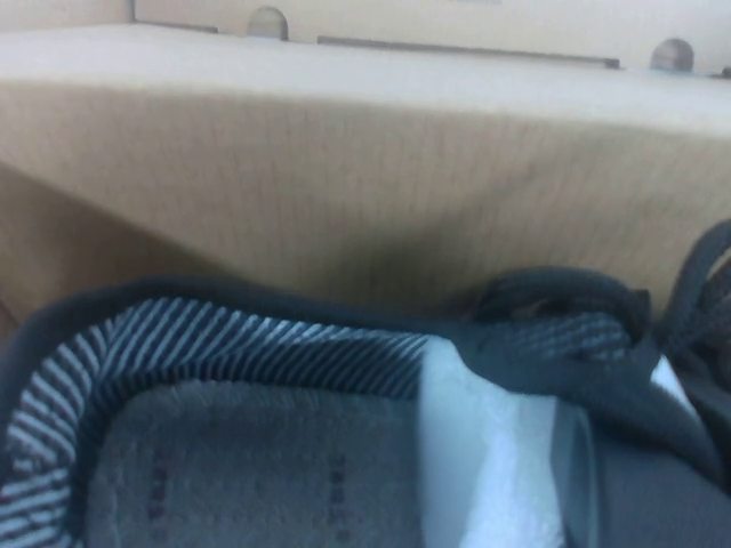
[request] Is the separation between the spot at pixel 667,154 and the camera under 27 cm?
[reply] yes
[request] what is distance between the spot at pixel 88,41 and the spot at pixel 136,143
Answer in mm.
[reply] ~52 mm
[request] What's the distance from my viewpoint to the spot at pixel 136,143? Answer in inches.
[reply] ~6.4 in
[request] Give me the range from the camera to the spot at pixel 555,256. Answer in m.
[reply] ~0.182 m
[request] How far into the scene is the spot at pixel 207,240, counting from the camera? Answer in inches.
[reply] ~7.5 in
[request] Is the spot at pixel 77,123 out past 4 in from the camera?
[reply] yes
